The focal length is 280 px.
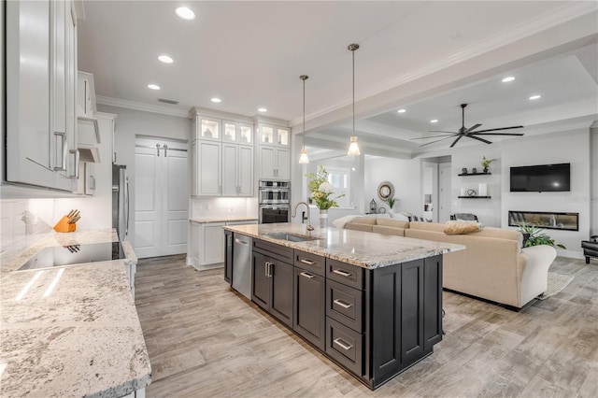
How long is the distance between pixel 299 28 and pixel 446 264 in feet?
11.1

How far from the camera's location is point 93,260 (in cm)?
185

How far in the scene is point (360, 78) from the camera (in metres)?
3.77

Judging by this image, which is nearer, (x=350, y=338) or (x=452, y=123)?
(x=350, y=338)

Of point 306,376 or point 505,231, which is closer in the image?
point 306,376

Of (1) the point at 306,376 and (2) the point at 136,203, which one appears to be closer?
(1) the point at 306,376

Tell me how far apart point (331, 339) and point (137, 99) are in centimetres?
467

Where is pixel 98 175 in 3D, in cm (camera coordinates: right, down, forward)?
(-235, -28, 330)

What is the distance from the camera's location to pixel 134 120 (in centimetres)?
490

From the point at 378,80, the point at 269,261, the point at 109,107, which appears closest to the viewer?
the point at 269,261

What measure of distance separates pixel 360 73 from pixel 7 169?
370 centimetres

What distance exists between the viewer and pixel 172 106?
4.98 metres

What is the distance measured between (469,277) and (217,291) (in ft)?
10.8

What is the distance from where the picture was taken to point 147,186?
5.85 metres

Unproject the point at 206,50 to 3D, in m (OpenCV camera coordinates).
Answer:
(-1.01, -1.63, 3.11)

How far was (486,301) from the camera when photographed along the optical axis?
11.4ft

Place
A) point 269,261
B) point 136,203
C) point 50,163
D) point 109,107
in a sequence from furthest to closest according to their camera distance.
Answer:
point 136,203, point 109,107, point 269,261, point 50,163

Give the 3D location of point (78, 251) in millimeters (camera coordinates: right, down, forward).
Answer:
(-1635, 390, 2086)

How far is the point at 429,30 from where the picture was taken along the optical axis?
2678mm

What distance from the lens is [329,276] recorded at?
2.14m

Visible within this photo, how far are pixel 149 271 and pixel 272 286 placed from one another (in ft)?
9.96

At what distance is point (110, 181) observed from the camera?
3.36 meters

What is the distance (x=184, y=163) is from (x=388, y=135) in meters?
5.00
